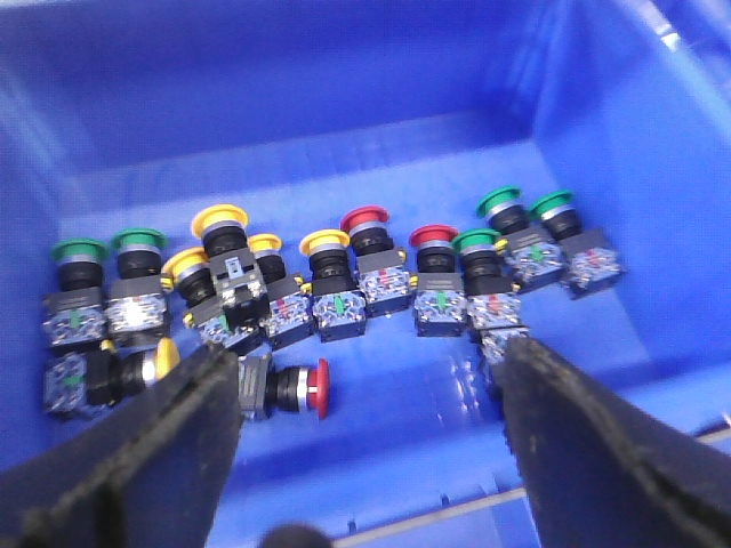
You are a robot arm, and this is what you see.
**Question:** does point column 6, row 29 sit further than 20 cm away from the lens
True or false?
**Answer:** True

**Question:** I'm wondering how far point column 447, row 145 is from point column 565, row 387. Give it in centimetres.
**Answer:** Around 41.7 cm.

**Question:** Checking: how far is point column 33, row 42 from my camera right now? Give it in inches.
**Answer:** It's 14.0 in away.

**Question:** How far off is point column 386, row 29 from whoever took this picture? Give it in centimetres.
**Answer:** Looks like 41.2 cm.

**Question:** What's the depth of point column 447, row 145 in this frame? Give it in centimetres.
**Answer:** The depth is 49.2 cm.

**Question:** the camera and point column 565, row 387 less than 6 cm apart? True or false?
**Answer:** False

